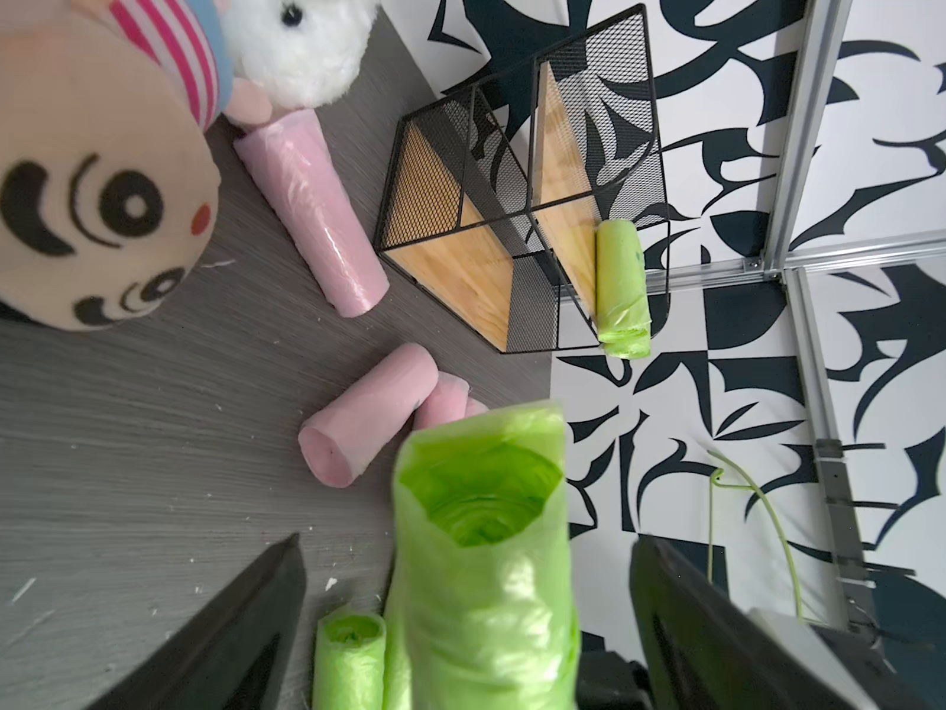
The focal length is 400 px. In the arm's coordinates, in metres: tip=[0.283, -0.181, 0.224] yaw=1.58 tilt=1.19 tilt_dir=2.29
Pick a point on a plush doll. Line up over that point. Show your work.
Plush doll: at (53, 198)
Where the gripper would land: (82, 495)
Gap right in the picture ~ -0.052 m
Gap up in the picture ~ 0.093 m
Picture right, in the arm's axes = (cos(yaw), sin(yaw)) = (cos(1.58), sin(1.58)) = (-0.009, 1.000)
Picture up, in the arm's axes = (-sin(yaw), cos(yaw)) = (-1.000, -0.009)
Move = gap right * picture right + gap up * picture up = -0.052 * (-0.009, 1.000) + 0.093 * (-1.000, -0.009) = (-0.093, -0.053) m
Target = tip + move = (0.283, -0.181) + (-0.093, -0.053) = (0.190, -0.234) m
Distance to move = sqrt((-0.093)**2 + (-0.053)**2) = 0.107 m
Already lined up (within 0.02 m)? 0.107 >= 0.02, so no
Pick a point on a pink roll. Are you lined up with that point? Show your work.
Pink roll: at (285, 156)
Where the gripper would land: (82, 495)
Gap right in the picture ~ 0.059 m
Gap up in the picture ~ 0.189 m
Picture right, in the arm's axes = (cos(yaw), sin(yaw)) = (cos(1.58), sin(1.58)) = (-0.009, 1.000)
Picture up, in the arm's axes = (-sin(yaw), cos(yaw)) = (-1.000, -0.009)
Move = gap right * picture right + gap up * picture up = 0.059 * (-0.009, 1.000) + 0.189 * (-1.000, -0.009) = (-0.190, 0.057) m
Target = tip + move = (0.283, -0.181) + (-0.190, 0.057) = (0.093, -0.124) m
Distance to move = sqrt((-0.190)**2 + 0.057**2) = 0.198 m
Lined up (within 0.02 m)? 0.198 >= 0.02, so no
